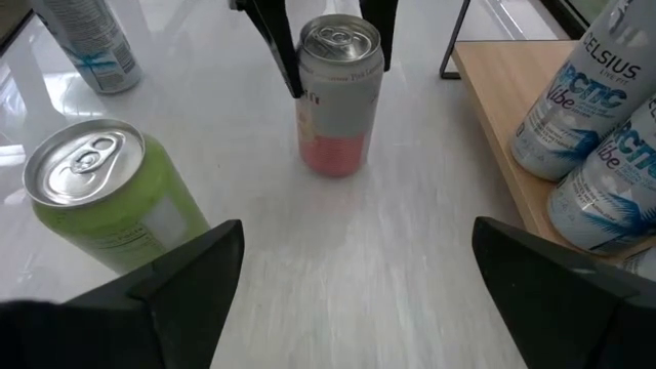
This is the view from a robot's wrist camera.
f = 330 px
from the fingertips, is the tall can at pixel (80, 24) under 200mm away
No.

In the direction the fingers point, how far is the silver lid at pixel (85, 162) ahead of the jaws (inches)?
2.3in.

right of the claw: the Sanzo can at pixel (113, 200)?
No.

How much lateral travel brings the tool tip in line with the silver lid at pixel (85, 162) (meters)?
Left 0.130m.

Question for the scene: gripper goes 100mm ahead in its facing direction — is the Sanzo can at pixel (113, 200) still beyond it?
No.

